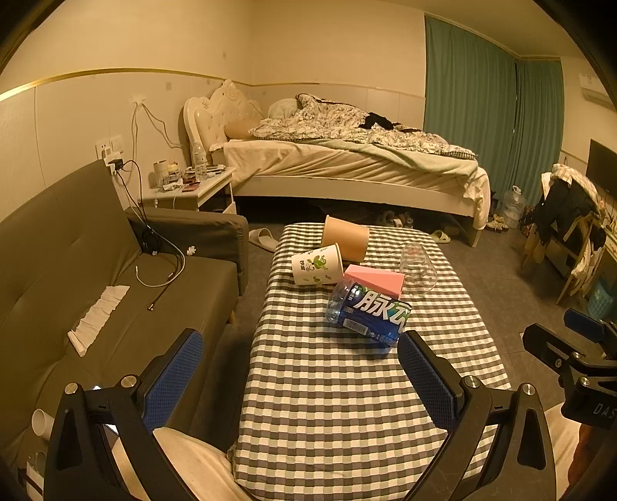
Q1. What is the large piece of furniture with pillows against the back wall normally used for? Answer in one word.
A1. Sleeping

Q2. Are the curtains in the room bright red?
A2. No, the curtains are green.

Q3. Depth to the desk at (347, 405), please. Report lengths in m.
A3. 0.24

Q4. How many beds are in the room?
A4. There is one bed.

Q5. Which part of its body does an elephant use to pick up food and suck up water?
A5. Its trunk

